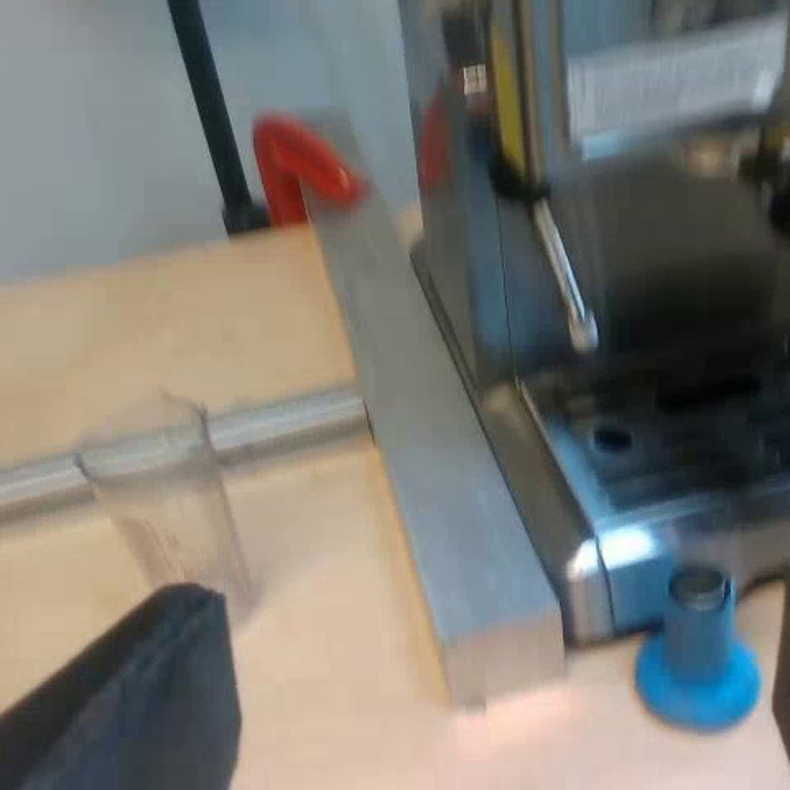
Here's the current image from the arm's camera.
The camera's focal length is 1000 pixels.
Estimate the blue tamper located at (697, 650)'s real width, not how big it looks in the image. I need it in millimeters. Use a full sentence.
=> The width across the blue tamper located at (697, 650) works out to 46 mm.
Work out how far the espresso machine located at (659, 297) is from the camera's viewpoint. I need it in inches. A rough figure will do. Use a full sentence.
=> The range from the camera to the espresso machine located at (659, 297) is 19 in.
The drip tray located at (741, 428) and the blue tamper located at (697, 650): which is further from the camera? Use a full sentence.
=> Seen from the camera, of the drip tray located at (741, 428) and the blue tamper located at (697, 650) the further one is the drip tray.
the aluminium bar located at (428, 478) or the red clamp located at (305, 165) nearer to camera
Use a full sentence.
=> Looking at the aluminium bar located at (428, 478) and the red clamp located at (305, 165), the camera sits closer to the aluminium bar.
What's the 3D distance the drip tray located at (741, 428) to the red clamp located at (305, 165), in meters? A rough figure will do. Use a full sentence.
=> The Euclidean distance from the drip tray located at (741, 428) to the red clamp located at (305, 165) measures 0.39 m.
